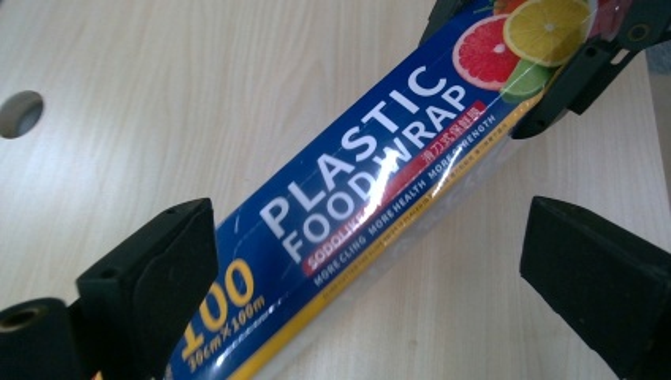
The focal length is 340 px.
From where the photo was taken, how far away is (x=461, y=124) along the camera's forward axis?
121 mm

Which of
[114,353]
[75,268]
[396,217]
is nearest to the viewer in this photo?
[114,353]

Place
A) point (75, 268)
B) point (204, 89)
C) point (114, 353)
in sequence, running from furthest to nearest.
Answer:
1. point (204, 89)
2. point (75, 268)
3. point (114, 353)

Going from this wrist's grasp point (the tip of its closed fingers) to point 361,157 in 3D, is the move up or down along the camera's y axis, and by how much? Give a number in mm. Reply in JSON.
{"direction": "up", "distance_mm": 19}

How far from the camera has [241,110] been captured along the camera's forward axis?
28.4 cm

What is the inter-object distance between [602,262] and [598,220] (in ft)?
0.040

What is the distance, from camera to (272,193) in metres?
0.129

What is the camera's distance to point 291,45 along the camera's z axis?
11.77 inches

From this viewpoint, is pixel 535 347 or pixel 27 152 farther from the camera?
pixel 27 152

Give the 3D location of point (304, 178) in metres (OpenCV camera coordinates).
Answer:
(-0.012, -0.005, 0.128)

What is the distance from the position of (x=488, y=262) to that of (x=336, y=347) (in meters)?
0.111

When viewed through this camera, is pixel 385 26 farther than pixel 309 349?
Yes

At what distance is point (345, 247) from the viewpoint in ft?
0.389

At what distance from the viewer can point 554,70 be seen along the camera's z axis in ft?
0.399

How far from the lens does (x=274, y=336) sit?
117 millimetres

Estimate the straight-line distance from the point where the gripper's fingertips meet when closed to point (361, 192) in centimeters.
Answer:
1.1

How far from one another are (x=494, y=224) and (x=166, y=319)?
0.690 ft

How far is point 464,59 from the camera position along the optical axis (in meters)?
0.128

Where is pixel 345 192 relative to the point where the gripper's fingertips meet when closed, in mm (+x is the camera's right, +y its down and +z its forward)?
(-6, -7, 10)

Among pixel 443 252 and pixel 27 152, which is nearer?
pixel 443 252

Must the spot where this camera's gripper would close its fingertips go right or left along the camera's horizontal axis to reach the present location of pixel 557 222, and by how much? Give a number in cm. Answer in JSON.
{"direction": "right", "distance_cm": 4.3}

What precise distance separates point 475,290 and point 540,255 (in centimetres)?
14.1

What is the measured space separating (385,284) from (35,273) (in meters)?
0.264

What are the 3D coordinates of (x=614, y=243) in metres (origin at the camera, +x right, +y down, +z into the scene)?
(0.055, 0.010, 0.067)

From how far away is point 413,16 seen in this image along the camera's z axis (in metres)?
0.291

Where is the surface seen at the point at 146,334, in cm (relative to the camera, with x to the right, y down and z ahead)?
(-3.5, 2.6, 6.2)

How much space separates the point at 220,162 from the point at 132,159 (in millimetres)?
79
